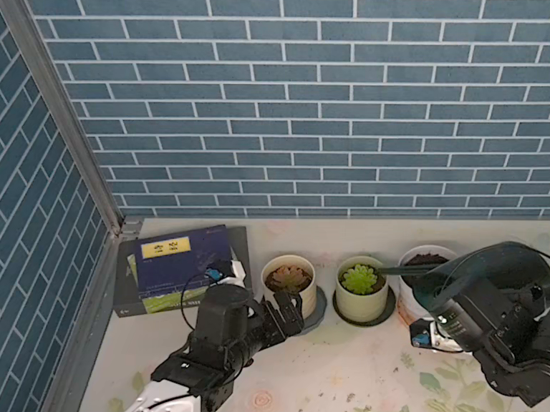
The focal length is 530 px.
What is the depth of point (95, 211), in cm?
120.4
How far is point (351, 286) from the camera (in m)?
1.01
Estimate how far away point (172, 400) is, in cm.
56.9
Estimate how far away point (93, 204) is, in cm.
119.3
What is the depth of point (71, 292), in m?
1.10
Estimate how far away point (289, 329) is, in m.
0.78
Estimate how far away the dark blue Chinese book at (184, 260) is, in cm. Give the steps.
Edges: (137, 269), (230, 251)
Physical size ≈ 18.2 cm
Apparent size = √((230 − 137)² + (269 − 251)²) = 95 px
Distance = focal length × physical size / apparent size = 530 × 18.2 / 95 = 101.5 cm
